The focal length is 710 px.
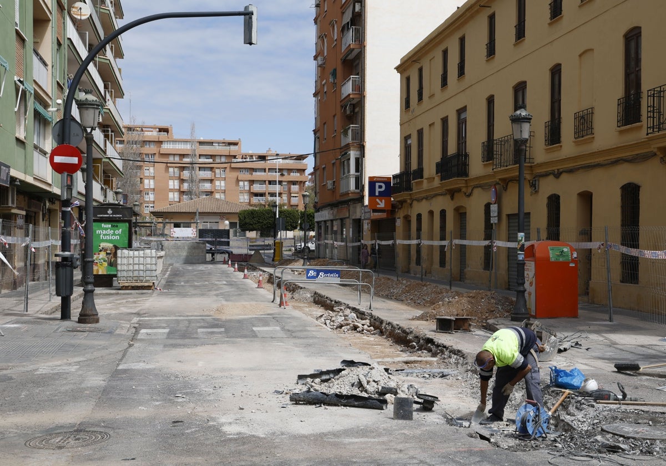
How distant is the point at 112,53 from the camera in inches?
1925

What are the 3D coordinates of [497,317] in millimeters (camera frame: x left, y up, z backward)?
(-3810, -1953, -16344)

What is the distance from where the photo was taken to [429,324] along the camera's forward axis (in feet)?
48.9

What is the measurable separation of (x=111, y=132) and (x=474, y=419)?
43322mm

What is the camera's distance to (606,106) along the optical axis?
18.2 m

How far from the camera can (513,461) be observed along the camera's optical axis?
564cm

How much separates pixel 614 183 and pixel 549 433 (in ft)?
42.5

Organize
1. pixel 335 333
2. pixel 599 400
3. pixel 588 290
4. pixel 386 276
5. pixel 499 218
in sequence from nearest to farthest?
1. pixel 599 400
2. pixel 335 333
3. pixel 588 290
4. pixel 499 218
5. pixel 386 276

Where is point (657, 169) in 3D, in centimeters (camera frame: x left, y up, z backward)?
(-740, 144, -1608)

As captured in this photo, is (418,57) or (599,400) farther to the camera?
(418,57)

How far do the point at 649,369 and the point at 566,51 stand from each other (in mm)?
13235

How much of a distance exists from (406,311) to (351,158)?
2736 centimetres

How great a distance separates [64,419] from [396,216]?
106 feet

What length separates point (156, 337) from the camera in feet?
43.1

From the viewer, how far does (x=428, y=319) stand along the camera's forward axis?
15.7m

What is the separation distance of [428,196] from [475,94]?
6.54 metres

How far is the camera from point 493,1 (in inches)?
1019

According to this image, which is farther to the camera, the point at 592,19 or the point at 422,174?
the point at 422,174

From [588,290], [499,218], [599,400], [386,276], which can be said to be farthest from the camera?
[386,276]

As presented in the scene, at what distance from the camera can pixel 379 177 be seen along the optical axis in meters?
38.7

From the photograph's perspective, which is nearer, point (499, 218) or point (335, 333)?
point (335, 333)

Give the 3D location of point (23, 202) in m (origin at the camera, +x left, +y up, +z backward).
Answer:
(10.90, 1.08, -24.88)

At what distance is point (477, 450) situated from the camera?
5.93 m
